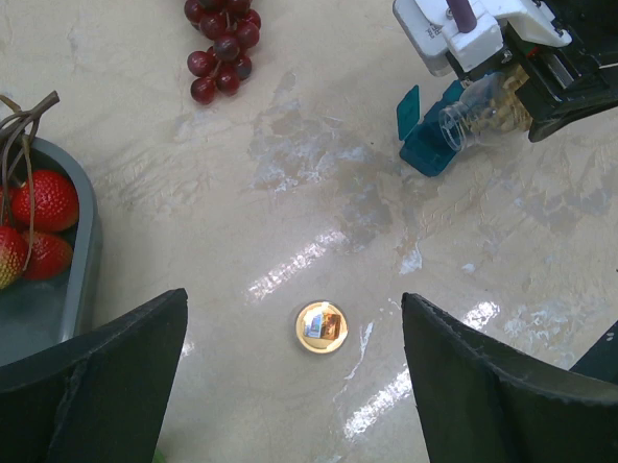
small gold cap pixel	(321, 326)
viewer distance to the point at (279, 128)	13.7 inches
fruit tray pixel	(79, 262)
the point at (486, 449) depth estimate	3.0 inches
